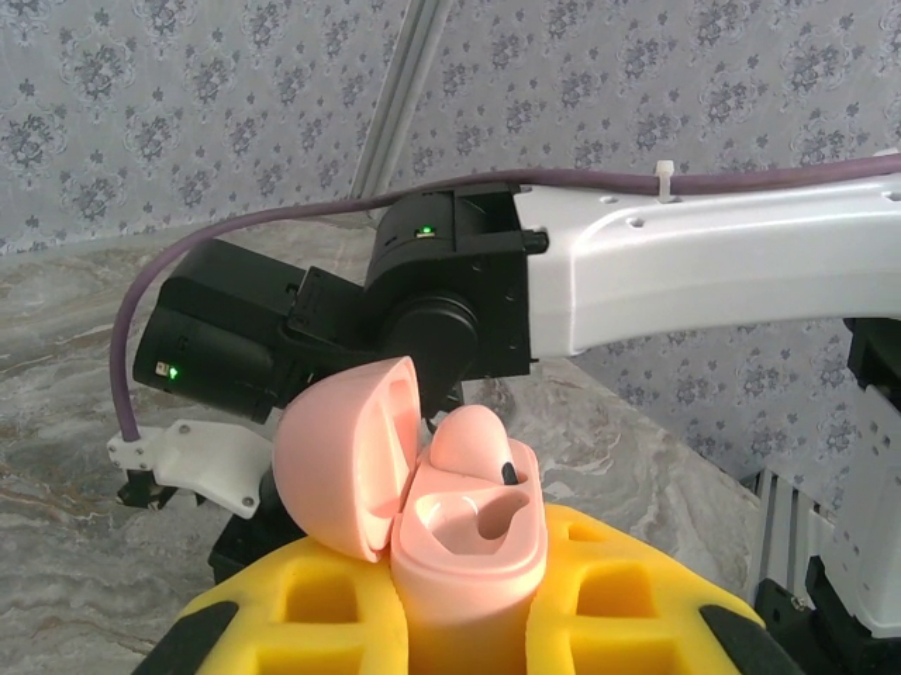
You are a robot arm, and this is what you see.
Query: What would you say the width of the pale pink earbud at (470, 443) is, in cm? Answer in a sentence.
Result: The pale pink earbud at (470, 443) is approximately 1.3 cm in width.
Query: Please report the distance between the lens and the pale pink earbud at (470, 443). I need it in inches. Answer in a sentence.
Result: From the viewpoint of this photo, the pale pink earbud at (470, 443) is 3.5 in away.
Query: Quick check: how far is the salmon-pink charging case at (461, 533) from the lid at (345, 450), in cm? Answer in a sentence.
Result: From the salmon-pink charging case at (461, 533) to the lid at (345, 450) it is 2.1 cm.
